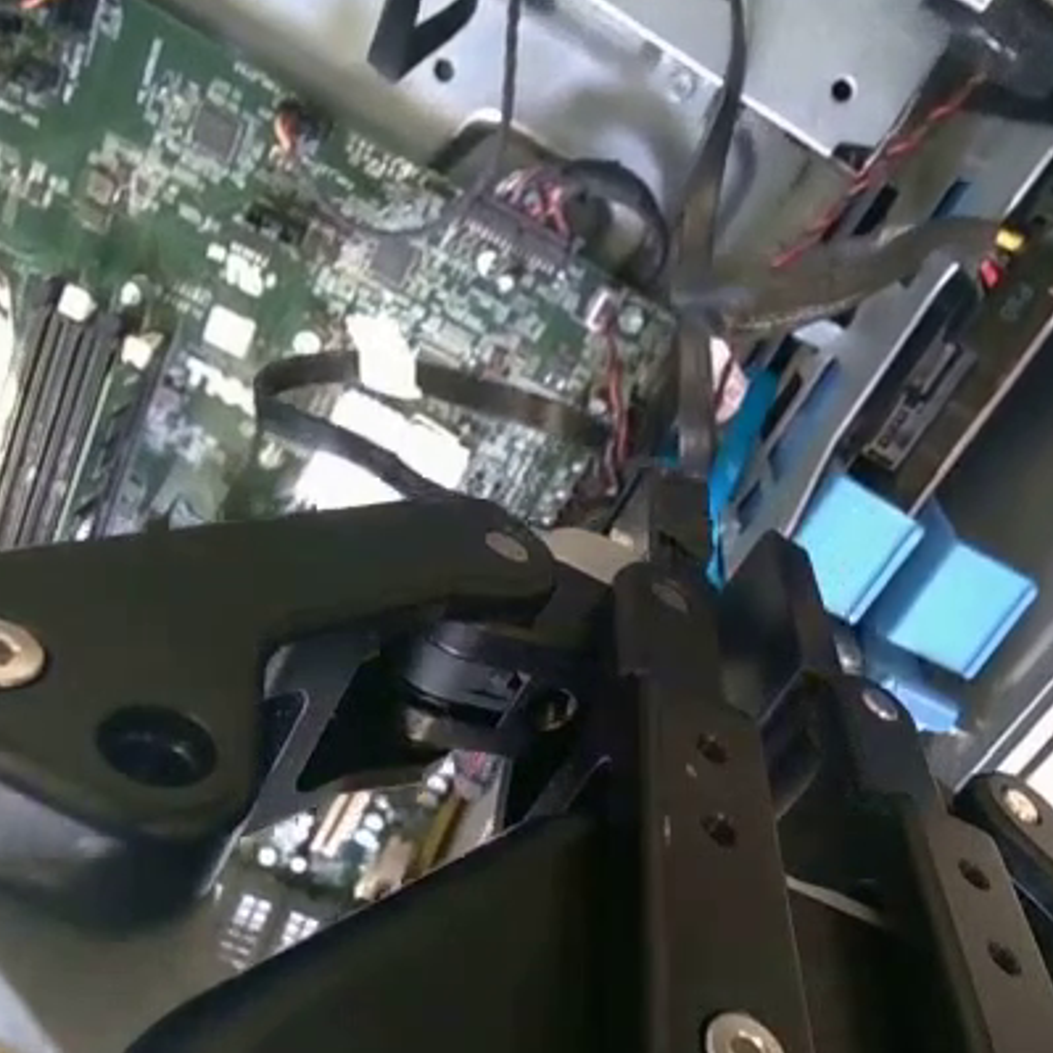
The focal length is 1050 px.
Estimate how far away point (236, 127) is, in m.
0.297
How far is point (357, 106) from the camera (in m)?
0.306
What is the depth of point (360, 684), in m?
0.102
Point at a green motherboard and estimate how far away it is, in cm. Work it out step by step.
Position in the image: (32, 143)
Endpoints: (69, 474), (292, 91)
Size in the image = √((292 − 69)² + (474 − 91)²) = 443 px
Physical size ≈ 13.4 cm
Distance = focal length × physical size / size in the image = 1050 × 13.4 / 443 = 31.8 cm
